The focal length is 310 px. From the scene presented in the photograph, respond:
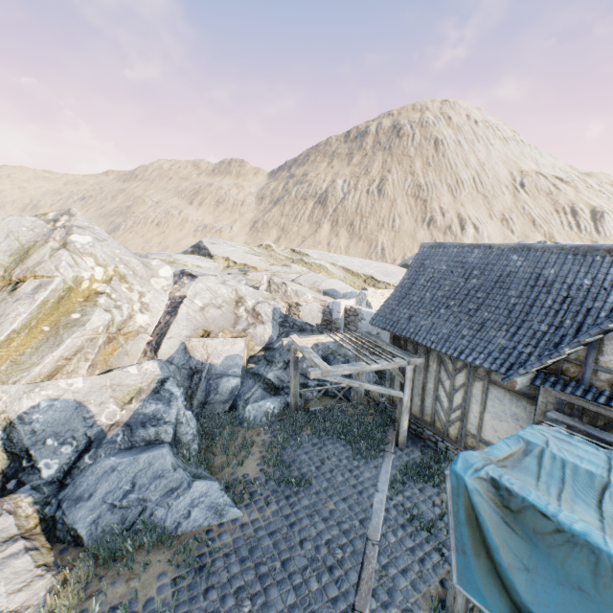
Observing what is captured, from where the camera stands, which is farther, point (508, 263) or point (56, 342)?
point (56, 342)

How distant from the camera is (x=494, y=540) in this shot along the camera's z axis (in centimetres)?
412

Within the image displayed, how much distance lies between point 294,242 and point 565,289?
60.5m

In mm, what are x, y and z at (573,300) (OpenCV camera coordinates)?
(6446, -150, 7406)

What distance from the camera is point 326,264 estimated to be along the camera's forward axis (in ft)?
89.7

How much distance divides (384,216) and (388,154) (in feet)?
84.8

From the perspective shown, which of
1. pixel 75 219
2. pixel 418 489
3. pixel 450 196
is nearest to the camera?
pixel 418 489

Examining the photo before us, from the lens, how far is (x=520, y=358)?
7391 mm

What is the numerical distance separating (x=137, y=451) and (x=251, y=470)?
3122 mm

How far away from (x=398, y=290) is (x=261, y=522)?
27.9 feet

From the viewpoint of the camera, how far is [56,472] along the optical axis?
778 centimetres

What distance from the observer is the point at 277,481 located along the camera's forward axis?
820 cm

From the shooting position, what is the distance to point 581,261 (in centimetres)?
777

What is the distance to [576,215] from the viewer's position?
58.4 m

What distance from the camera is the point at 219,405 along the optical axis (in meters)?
12.1

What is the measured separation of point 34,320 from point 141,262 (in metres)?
4.52

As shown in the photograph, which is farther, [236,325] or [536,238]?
[536,238]

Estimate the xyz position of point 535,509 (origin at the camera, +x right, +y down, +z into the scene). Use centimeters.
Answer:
(295, 261, 394)

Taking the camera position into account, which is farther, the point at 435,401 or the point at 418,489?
the point at 435,401

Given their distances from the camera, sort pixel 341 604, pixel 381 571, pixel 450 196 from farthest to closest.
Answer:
pixel 450 196 > pixel 381 571 > pixel 341 604

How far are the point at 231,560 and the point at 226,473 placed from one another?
220 centimetres

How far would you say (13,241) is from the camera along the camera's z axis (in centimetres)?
1157

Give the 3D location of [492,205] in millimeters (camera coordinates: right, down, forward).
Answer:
(38444, -20853, 63250)
